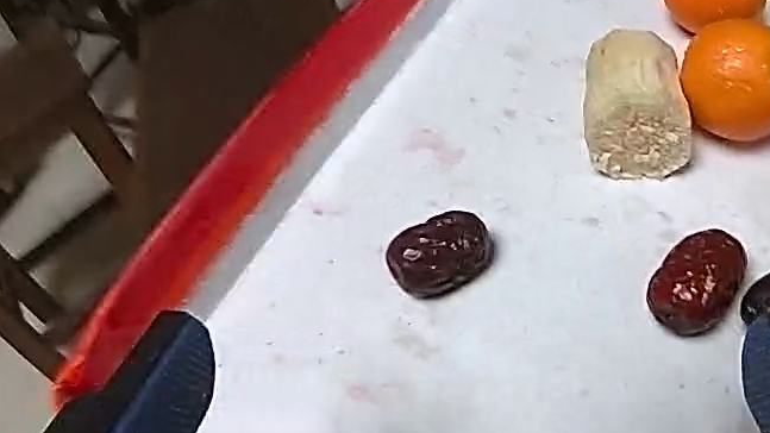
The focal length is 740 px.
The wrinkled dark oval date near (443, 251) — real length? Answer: Roughly 1.1 inches
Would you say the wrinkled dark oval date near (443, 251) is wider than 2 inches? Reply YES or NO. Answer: NO
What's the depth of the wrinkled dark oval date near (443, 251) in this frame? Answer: Roughly 7.4 inches
